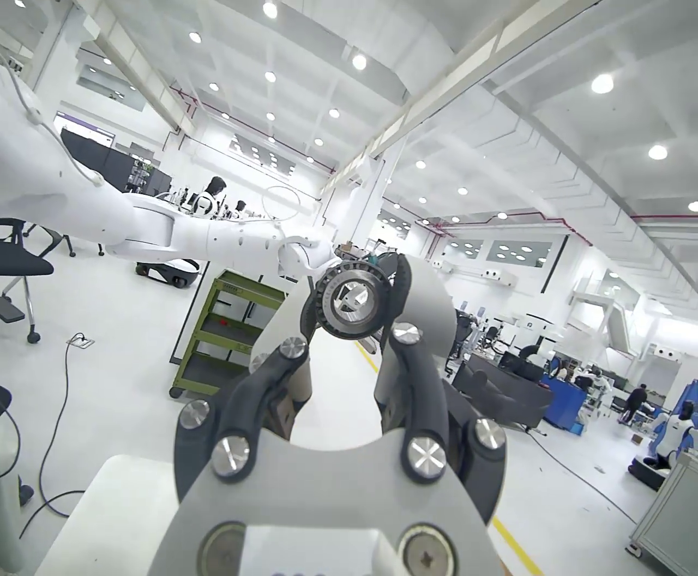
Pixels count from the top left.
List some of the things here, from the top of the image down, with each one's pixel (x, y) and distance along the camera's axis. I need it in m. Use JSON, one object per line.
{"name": "black partition panel", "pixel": [116, 167], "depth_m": 4.441}
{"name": "green tool cart", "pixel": [236, 309], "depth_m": 1.792}
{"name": "blue cabinet", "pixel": [568, 398], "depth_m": 3.532}

